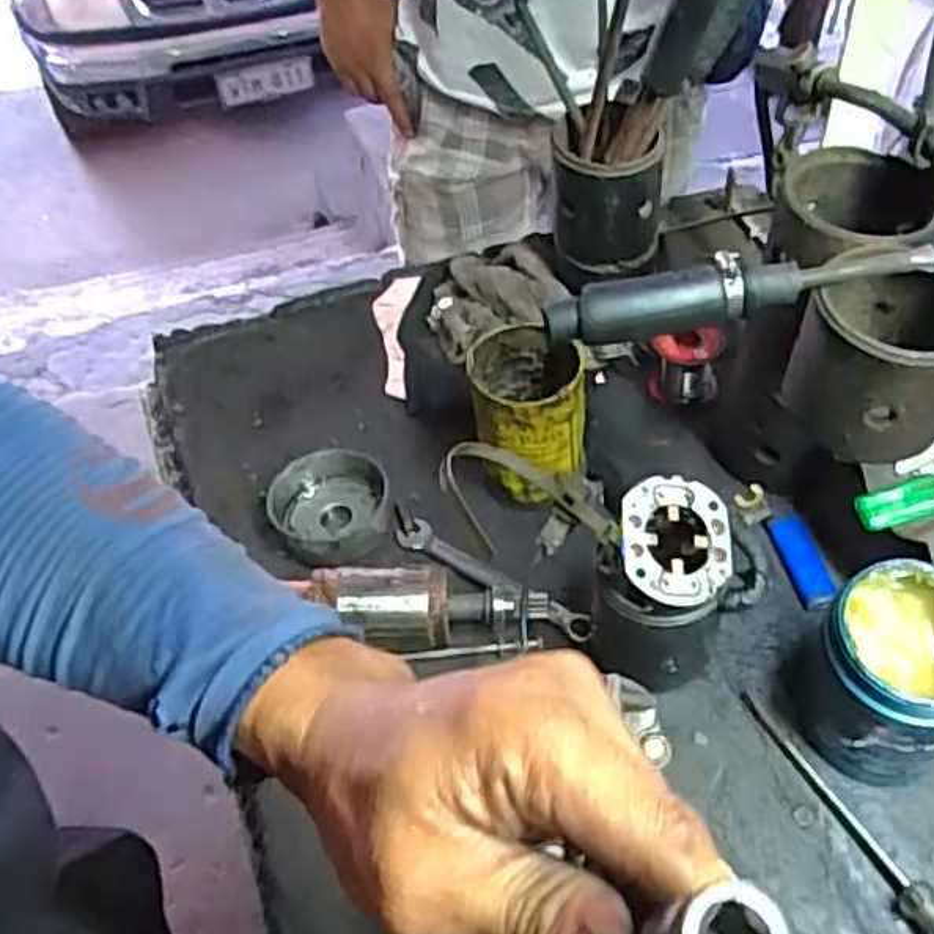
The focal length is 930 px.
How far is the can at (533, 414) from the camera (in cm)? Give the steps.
Opposite edges: (525, 324), (525, 504)
Actual size ≈ 12.3 cm
Size in the image = 504 - 324 = 180 px
Distance from the camera = focal length · actual size / size in the image = 930 · 12.3 / 180 = 63.5 cm
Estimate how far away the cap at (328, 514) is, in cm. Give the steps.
Opposite edges: (264, 507), (392, 507)
Actual size ≈ 8.8 cm
Size in the image = 392 - 264 = 128 px
Distance from the camera = focal length · actual size / size in the image = 930 · 8.8 / 128 = 63.9 cm
